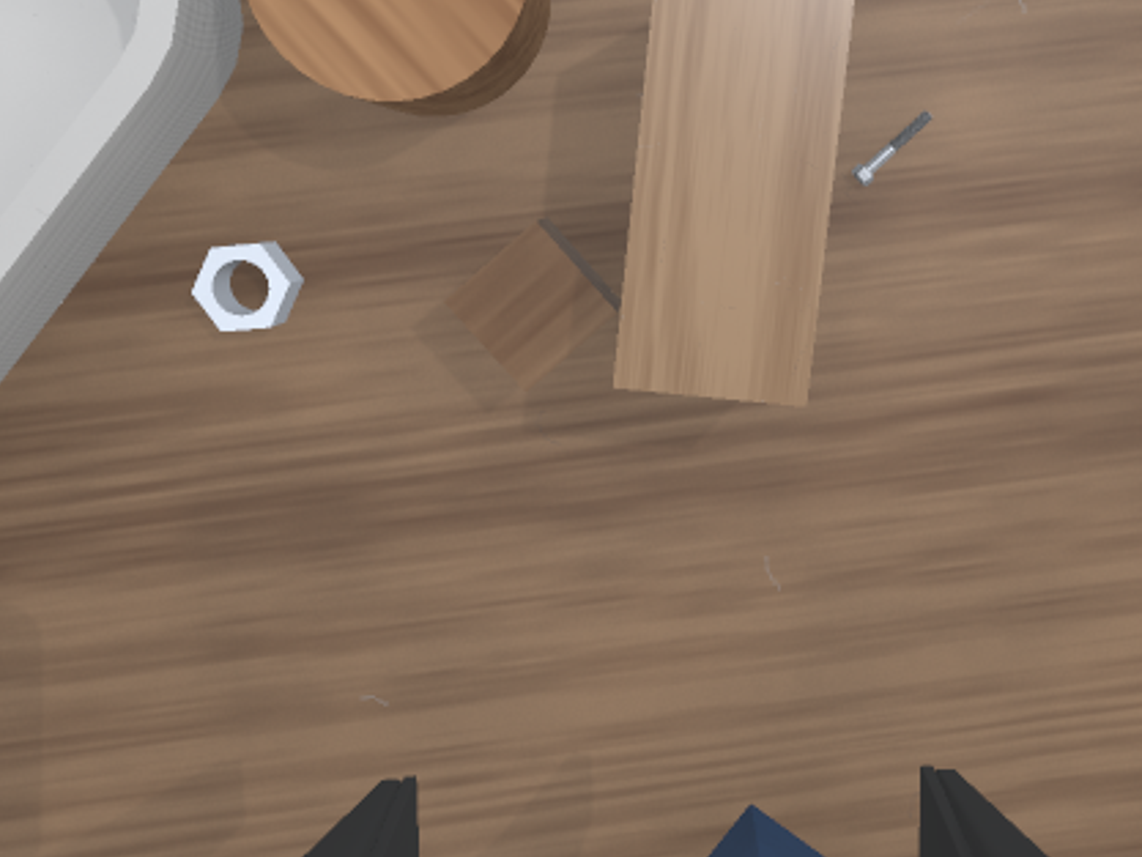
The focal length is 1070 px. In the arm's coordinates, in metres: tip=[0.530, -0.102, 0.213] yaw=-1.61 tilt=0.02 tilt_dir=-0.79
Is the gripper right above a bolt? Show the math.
Bolt: pixel (891, 149)
Going straight down, the gripper lands at: (661, 522)
Offset right in the image ≈ 0.055 m
Offset up in the image ≈ 0.090 m
Image right, in the arm's axes = (cos(yaw), sin(yaw)) = (cos(-1.61), sin(-1.61)) = (-0.039, -0.999)
Image up, in the arm's axes = (-sin(yaw), cos(yaw)) = (0.999, -0.039)
Move = offset right * image right + offset up * image up = 0.055 * (-0.039, -0.999) + 0.090 * (0.999, -0.039) = (0.088, -0.058) m
Goal = tip + move = (0.530, -0.102) + (0.088, -0.058) = (0.618, -0.160) m
Distance to move = sqrt(0.088^2 + (-0.058)^2) = 0.105 m
Lined up (within 0.02 m)? 0.105 >= 0.02, so no
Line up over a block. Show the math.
Block: pixel (732, 190)
Going straight down, the gripper lands at: (661, 522)
Offset right in the image ≈ 0.013 m
Offset up in the image ≈ 0.081 m
Image right, in the arm's axes = (cos(yaw), sin(yaw)) = (cos(-1.61), sin(-1.61)) = (-0.039, -0.999)
Image up, in the arm's axes = (-sin(yaw), cos(yaw)) = (0.999, -0.039)
Move = offset right * image right + offset up * image up = 0.013 * (-0.039, -0.999) + 0.081 * (0.999, -0.039) = (0.080, -0.016) m
Goal = tip + move = (0.530, -0.102) + (0.080, -0.016) = (0.610, -0.118) m
Distance to move = sqrt(0.080^2 + (-0.016)^2) = 0.082 m
Lined up before the move (within 0.02 m)? 0.082 >= 0.02, so no
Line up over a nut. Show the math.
Nut: pixel (223, 299)
Going straight down, the gripper lands at: (661, 522)
Offset right in the image ≈ -0.101 m
Offset up in the image ≈ 0.055 m
Image right, in the arm's axes = (cos(yaw), sin(yaw)) = (cos(-1.61), sin(-1.61)) = (-0.039, -0.999)
Image up, in the arm's axes = (-sin(yaw), cos(yaw)) = (0.999, -0.039)
Move = offset right * image right + offset up * image up = -0.101 * (-0.039, -0.999) + 0.055 * (0.999, -0.039) = (0.059, 0.099) m
Goal = tip + move = (0.530, -0.102) + (0.059, 0.099) = (0.589, -0.003) m
Distance to move = sqrt(0.059^2 + 0.099^2) = 0.115 m
Lined up before the move (within 0.02 m)? 0.115 >= 0.02, so no
